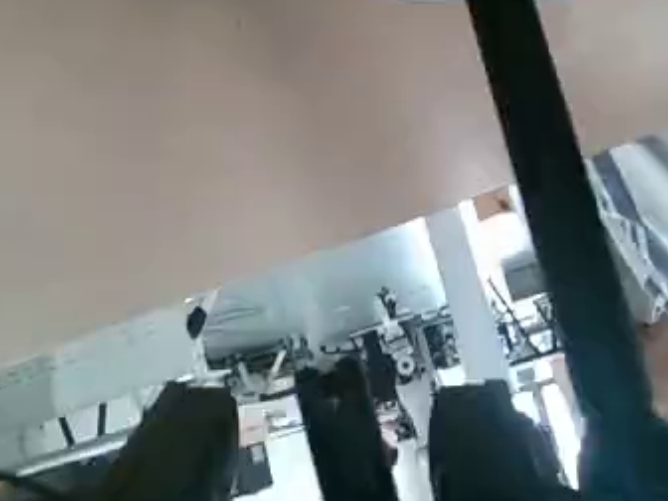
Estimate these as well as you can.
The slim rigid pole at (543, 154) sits 7.6in from the camera.
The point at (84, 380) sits 110.8in from the camera.
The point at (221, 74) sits 13.1in from the camera.
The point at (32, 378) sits 107.8in from the camera.
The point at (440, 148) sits 19.5in from the camera.
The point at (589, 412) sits 7.1in from the camera.
